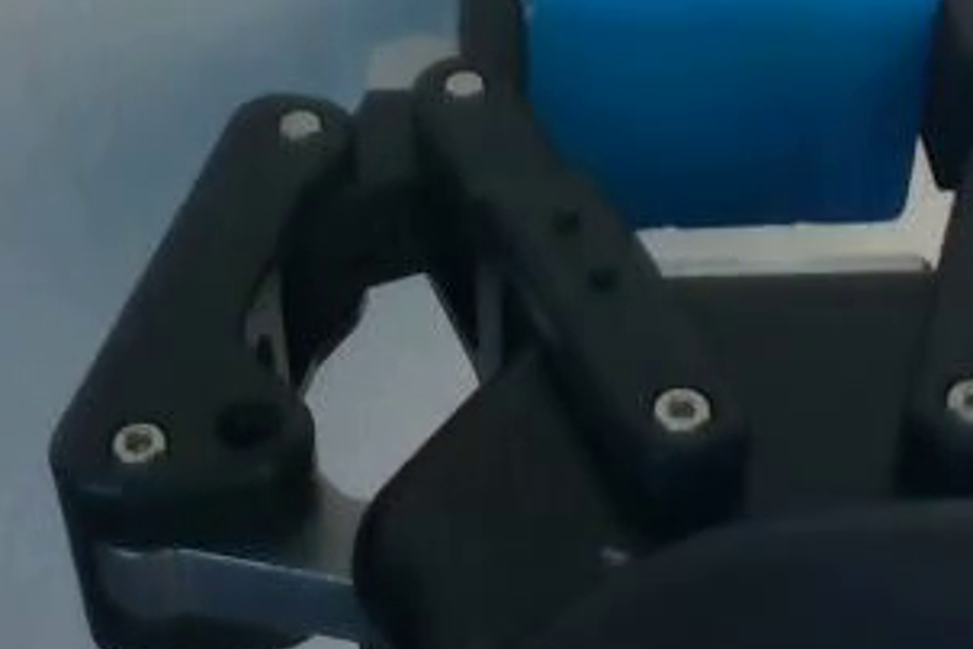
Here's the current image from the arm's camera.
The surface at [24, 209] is 0 mm above the table.
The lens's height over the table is 243 mm.
